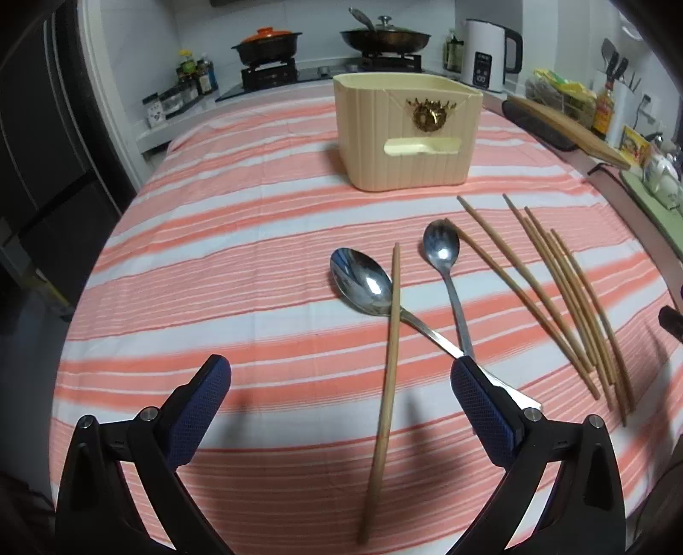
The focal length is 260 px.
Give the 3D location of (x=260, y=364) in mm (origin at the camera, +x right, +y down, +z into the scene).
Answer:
(-56, 58, 175)

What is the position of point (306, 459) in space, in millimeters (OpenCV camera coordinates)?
(-20, 108, 133)

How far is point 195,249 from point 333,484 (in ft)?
0.84

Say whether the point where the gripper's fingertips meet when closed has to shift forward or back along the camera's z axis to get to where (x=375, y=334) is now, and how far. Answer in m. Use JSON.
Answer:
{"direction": "forward", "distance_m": 0.054}

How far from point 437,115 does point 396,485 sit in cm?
31.4

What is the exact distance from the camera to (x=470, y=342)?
0.17 meters

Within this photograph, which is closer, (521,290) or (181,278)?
(521,290)

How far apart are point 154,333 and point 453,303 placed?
0.26m

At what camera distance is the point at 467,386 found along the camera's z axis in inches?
3.57

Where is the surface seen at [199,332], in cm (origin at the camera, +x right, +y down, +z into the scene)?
(-11.6, 4.1, 19.4)

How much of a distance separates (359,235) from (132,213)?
1.268ft

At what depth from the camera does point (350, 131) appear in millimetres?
246

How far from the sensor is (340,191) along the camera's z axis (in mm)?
296

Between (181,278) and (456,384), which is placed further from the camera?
(181,278)

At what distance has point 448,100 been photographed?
0.674 feet

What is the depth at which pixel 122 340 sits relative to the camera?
19.0 centimetres

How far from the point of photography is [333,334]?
0.614 feet

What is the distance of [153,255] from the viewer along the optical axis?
258 millimetres

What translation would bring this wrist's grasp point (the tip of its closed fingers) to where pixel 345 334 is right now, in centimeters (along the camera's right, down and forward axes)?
(0.5, 0.2, 5.6)

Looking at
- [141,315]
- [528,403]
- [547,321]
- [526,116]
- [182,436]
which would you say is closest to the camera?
[182,436]

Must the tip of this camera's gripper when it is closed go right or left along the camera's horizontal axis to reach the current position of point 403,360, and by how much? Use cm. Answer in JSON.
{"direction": "right", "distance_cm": 4.4}

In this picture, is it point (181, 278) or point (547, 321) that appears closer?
point (547, 321)

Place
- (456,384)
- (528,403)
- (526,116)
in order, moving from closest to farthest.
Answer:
1. (456,384)
2. (528,403)
3. (526,116)

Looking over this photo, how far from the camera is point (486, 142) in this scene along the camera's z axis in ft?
1.26

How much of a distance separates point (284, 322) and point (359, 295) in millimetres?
60

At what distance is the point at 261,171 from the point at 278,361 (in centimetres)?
28.0

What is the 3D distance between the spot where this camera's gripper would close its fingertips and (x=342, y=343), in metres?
0.05
